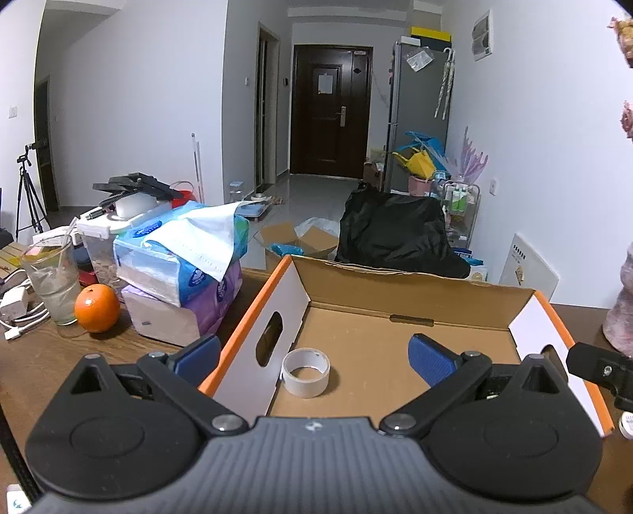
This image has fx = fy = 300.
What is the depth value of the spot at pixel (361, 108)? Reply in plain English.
The camera sees the spot at pixel (361, 108) at a depth of 391.1 centimetres.

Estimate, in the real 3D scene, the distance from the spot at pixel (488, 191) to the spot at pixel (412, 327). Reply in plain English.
The real-world distance between the spot at pixel (488, 191) and the spot at pixel (412, 327) is approximately 154.6 centimetres.

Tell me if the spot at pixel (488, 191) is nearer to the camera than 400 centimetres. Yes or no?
yes

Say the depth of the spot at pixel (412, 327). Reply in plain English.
Along the camera's viewing axis, the spot at pixel (412, 327) is 34.8 centimetres out.

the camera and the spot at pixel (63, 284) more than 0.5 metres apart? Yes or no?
no

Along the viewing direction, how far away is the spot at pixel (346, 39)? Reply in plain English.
Along the camera's viewing axis, the spot at pixel (346, 39) is 339.2 centimetres out.

